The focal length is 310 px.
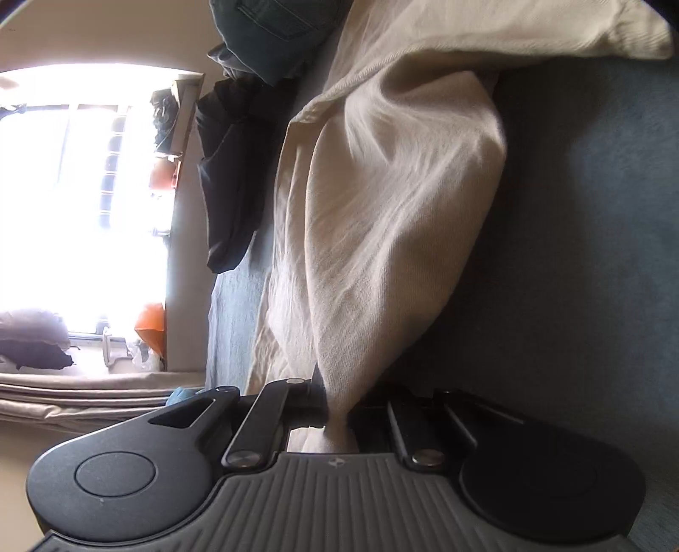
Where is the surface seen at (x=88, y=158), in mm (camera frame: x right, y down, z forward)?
(-1579, -841, 1379)

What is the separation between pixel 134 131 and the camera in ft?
4.729

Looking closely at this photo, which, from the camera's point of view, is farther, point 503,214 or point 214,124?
point 214,124

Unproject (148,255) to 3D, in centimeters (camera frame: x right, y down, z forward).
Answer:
(-124.8, -24.4, 178.8)

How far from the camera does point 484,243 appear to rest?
96mm

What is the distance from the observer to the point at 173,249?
1.239 metres

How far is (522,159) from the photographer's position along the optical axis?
84 mm

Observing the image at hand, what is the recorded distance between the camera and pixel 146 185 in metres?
1.602

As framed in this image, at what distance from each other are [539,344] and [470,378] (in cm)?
3.0

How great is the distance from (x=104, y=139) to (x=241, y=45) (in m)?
1.911

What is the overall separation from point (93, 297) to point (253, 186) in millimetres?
2112

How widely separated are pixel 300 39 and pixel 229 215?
22.7 cm

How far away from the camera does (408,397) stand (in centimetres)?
8.9

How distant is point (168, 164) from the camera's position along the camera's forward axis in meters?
1.383

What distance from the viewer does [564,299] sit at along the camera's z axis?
7.3 cm

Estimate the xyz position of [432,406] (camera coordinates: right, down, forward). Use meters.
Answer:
(0.027, 0.034, 0.086)

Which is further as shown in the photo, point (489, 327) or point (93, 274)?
point (93, 274)

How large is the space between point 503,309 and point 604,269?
0.037m

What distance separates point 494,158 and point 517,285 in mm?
40

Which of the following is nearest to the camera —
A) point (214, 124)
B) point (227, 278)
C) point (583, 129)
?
point (583, 129)

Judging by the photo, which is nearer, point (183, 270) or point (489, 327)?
point (489, 327)

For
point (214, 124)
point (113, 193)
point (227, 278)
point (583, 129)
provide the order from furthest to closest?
point (113, 193) > point (227, 278) > point (214, 124) > point (583, 129)

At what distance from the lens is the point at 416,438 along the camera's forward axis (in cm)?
6.6
